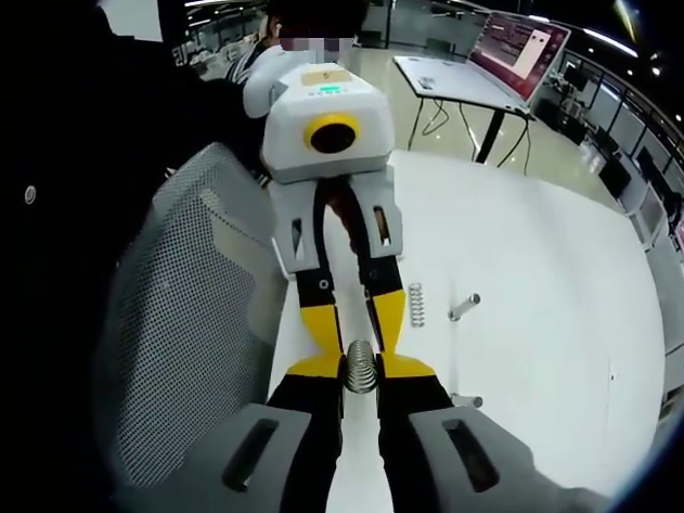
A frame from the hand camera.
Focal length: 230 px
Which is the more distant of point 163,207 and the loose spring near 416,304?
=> loose spring near 416,304
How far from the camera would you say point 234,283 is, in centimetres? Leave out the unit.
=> 23.0
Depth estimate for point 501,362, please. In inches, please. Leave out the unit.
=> 8.3
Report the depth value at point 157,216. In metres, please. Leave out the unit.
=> 0.150
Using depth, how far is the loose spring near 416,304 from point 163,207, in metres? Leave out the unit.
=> 0.285
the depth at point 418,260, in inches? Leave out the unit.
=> 11.5
